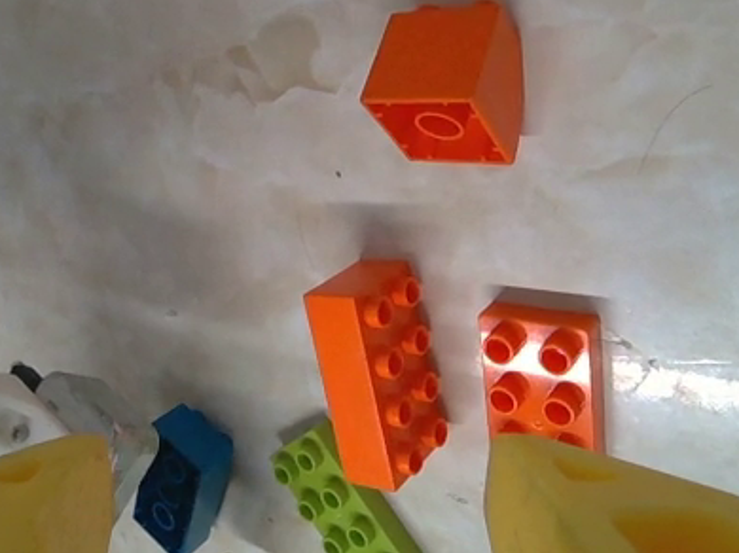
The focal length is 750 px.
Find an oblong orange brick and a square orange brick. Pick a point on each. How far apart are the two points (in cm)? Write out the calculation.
Oblong orange brick: at (376, 372), depth ~ 21.9 cm
Square orange brick: at (446, 82), depth ~ 18.1 cm
Difference across the image ~ 8.1 cm
Depth difference = 21.9 - 18.1 = 3.8 cm
Distance = sqrt(difference across the image**2 + depth difference**2) = sqrt(8.1**2 + 3.8**2) = 8.9 cm
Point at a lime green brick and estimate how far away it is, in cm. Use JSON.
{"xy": [347, 508], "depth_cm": 27.0}
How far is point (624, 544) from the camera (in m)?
0.06
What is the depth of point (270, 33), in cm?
24.5
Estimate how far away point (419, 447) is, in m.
0.23
